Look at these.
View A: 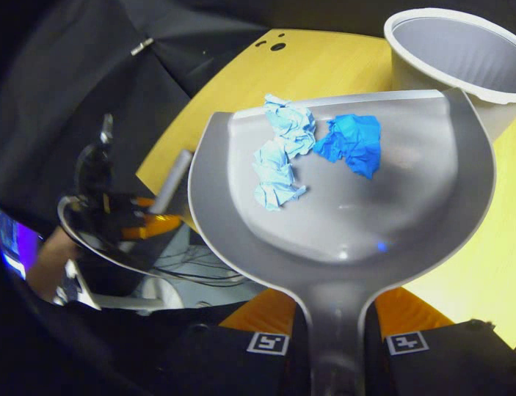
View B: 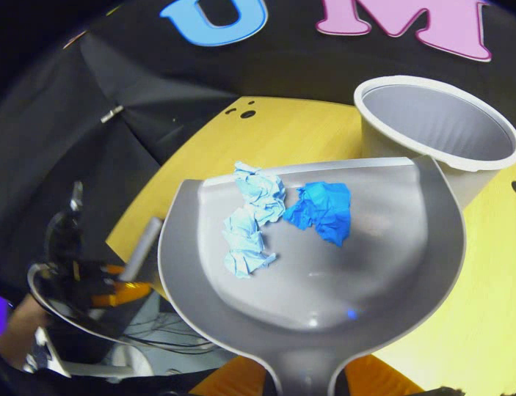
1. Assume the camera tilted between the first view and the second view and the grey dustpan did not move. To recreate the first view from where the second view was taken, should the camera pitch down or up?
down
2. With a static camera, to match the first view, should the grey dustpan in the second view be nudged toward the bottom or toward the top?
toward the top
